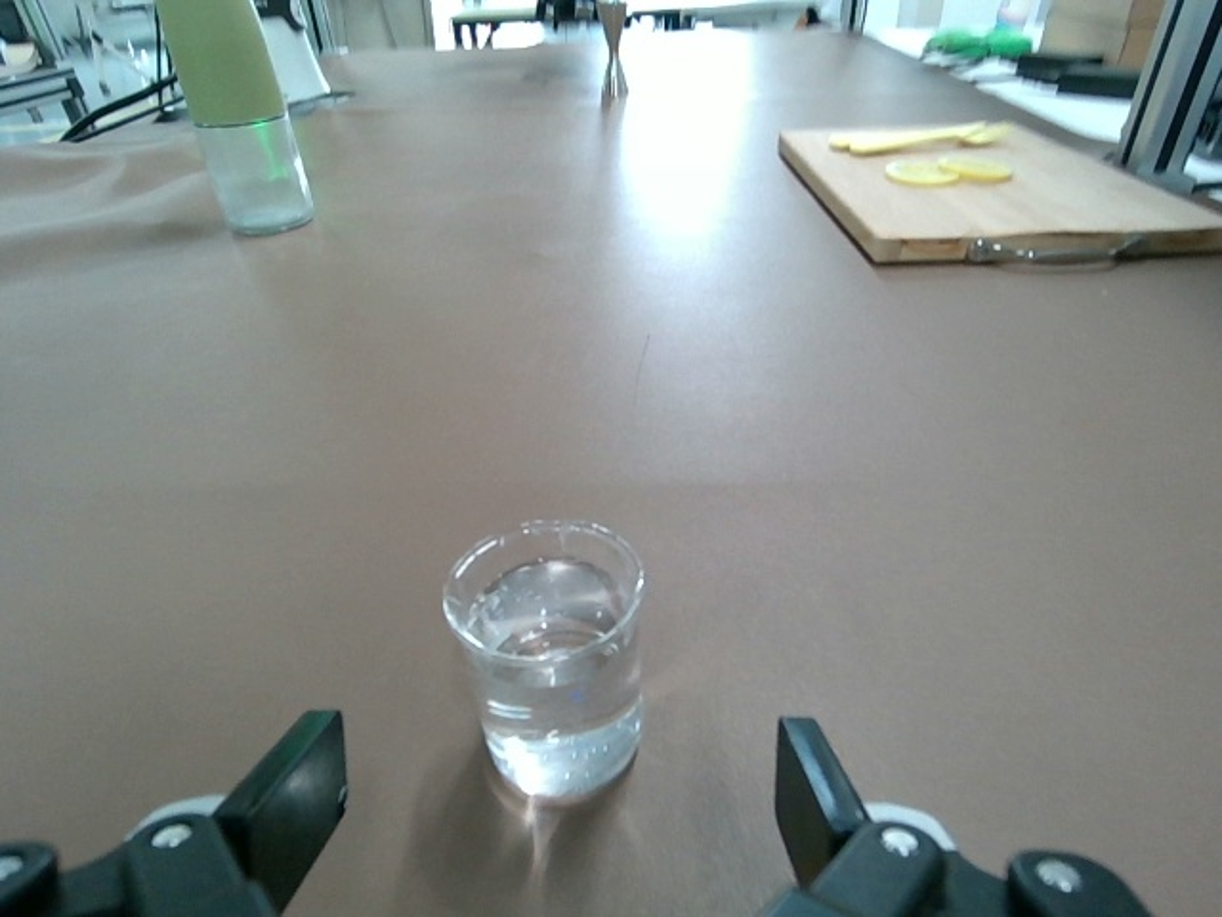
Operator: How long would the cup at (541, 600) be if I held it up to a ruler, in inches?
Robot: 2.9
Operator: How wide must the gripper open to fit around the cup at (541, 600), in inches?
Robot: 1.7
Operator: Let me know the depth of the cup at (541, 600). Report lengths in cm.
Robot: 19.8
